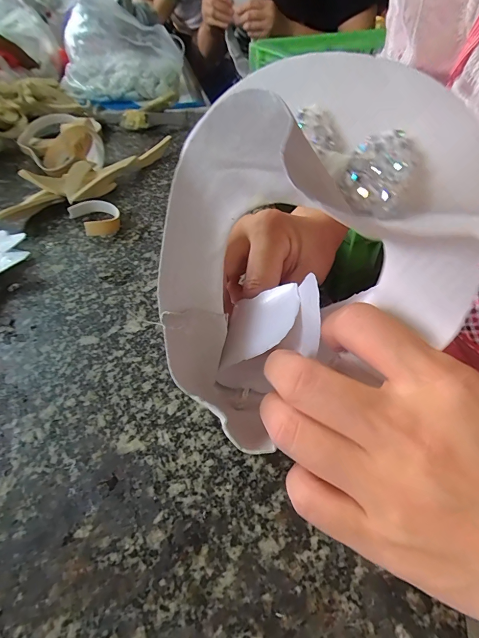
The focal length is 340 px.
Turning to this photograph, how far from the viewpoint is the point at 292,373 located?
0.379 feet

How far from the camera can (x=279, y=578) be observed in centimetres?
13.7

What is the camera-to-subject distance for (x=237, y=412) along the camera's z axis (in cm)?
17.6

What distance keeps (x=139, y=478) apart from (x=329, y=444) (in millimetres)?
101

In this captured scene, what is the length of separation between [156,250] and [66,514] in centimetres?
20.7

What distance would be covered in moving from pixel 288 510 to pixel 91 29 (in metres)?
0.839

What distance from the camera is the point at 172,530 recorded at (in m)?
0.149

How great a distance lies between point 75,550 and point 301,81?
22.6 cm

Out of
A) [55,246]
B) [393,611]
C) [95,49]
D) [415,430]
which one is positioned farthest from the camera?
[95,49]

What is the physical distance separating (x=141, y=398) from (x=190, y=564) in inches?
3.38

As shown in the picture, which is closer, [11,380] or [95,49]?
[11,380]

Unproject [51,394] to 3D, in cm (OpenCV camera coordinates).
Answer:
(-11.0, 4.4, 19.8)

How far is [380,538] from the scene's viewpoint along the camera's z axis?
10.8cm

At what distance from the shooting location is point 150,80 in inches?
26.69

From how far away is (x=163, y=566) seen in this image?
5.50 inches

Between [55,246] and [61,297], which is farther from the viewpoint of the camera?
[55,246]

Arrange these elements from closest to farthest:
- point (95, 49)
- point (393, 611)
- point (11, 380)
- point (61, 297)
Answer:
point (393, 611) → point (11, 380) → point (61, 297) → point (95, 49)

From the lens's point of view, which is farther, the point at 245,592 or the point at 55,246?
the point at 55,246

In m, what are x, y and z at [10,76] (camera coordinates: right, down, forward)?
(-0.442, -0.469, 0.652)

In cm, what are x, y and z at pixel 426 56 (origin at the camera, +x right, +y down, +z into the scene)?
(11.7, -16.5, 21.3)

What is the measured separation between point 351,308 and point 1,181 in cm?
46.3

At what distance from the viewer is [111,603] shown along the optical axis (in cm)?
13.2

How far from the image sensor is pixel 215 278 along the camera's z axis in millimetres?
159
